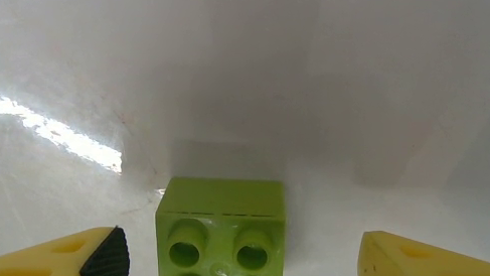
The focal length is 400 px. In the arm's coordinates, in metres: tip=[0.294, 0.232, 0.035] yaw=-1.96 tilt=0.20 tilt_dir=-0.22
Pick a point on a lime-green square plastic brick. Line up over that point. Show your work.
Lime-green square plastic brick: at (220, 252)
Spot straight below the gripper: (242, 247)
Gap right in the image ~ -0.005 m
Gap up in the image ~ -0.003 m
Image right, in the arm's axes = (cos(yaw), sin(yaw)) = (cos(-1.96), sin(-1.96)) = (-0.379, -0.925)
Image up, in the arm's axes = (-sin(yaw), cos(yaw)) = (0.925, -0.379)
Move = gap right * image right + gap up * image up = -0.005 * (-0.379, -0.925) + (-0.003) * (0.925, -0.379) = (-0.001, 0.006) m
Goal = tip + move = (0.294, 0.232) + (-0.001, 0.006) = (0.293, 0.238) m
Length of the move = sqrt((-0.001)**2 + 0.006**2) = 0.006 m
Lined up already (within 0.02 m)? 0.006 < 0.02, so yes
